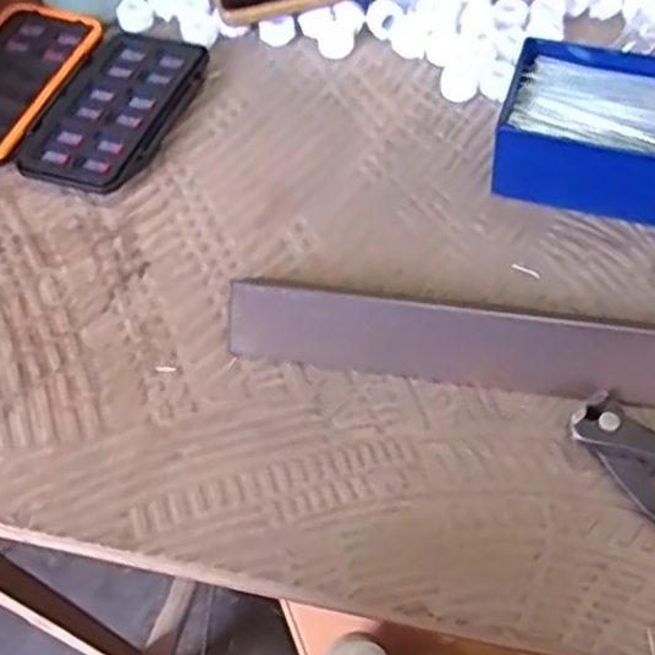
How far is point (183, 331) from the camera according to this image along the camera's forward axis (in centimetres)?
43.7

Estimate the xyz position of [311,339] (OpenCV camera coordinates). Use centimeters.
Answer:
(-0.7, 0.7, 41.4)

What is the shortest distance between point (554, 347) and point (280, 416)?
0.134m

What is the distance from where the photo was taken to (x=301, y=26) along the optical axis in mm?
558

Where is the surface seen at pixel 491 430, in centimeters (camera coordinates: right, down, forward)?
(7.8, 4.9, 38.5)

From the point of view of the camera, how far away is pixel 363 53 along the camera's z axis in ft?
1.802

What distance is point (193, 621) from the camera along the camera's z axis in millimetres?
1110

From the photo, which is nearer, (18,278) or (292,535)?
(292,535)

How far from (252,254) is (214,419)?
0.102 metres

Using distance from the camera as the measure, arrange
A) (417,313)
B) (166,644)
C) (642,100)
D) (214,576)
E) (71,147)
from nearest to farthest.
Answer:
(214,576) → (417,313) → (642,100) → (71,147) → (166,644)

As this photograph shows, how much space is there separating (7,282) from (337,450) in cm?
20.8

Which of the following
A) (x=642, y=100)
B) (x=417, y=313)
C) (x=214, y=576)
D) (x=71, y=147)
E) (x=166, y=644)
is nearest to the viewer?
(x=214, y=576)

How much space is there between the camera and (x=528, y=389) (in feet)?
1.291

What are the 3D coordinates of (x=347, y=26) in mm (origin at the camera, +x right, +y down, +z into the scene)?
(15, -184, 551)

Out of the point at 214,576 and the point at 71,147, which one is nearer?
the point at 214,576

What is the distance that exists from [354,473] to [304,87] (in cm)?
26.6

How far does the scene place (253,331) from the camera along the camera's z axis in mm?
420

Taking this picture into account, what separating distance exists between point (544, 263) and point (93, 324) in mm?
236

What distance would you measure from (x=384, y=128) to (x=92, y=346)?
0.692ft

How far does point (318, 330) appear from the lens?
412 millimetres

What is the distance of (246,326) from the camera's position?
42.0 cm

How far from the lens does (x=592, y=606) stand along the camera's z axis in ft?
1.081

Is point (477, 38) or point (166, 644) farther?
point (166, 644)
